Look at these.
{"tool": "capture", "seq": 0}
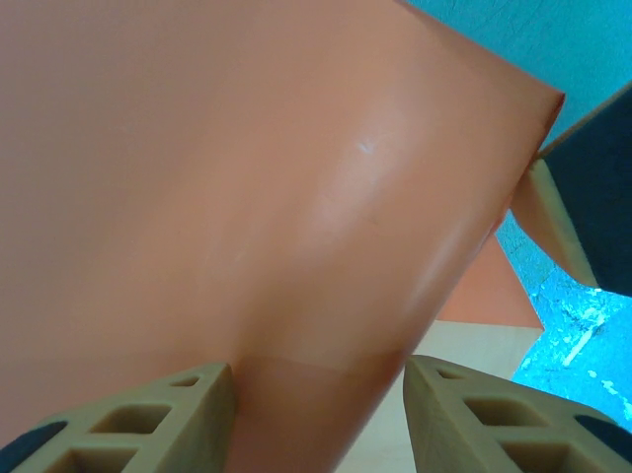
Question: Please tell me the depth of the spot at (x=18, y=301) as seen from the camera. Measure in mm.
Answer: 94 mm.

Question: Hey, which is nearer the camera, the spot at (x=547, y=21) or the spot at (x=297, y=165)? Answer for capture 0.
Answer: The spot at (x=297, y=165).

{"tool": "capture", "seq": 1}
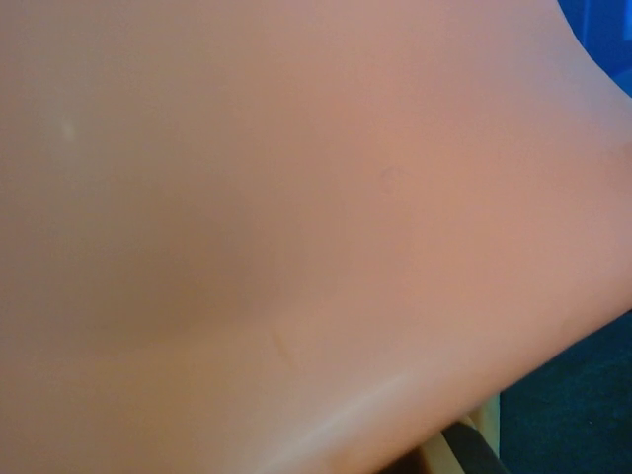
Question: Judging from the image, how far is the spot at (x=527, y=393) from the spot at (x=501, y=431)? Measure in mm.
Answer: 12 mm.

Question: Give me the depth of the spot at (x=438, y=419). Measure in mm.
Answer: 61 mm.

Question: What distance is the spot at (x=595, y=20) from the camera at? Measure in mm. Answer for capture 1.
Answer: 265 mm.

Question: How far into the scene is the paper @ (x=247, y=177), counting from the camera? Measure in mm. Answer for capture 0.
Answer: 89 mm.

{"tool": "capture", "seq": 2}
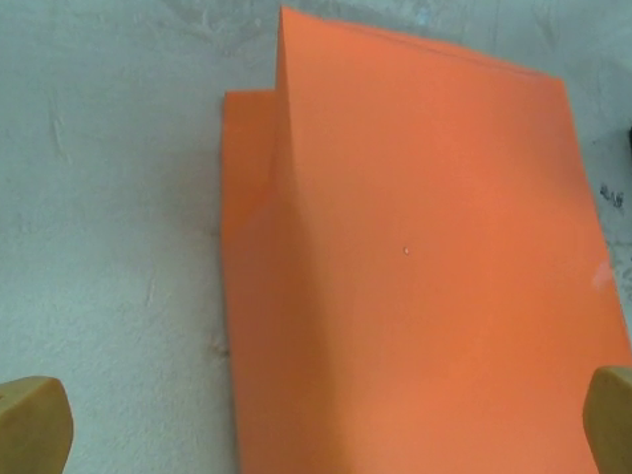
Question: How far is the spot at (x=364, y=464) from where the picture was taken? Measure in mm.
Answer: 135 mm.

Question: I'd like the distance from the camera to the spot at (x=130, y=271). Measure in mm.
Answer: 184 mm.

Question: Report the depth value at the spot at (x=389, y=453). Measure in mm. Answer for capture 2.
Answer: 139 mm.

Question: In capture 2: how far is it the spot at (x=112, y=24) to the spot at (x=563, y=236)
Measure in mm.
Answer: 196 mm.

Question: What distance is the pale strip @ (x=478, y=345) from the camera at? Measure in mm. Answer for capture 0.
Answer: 157 mm.

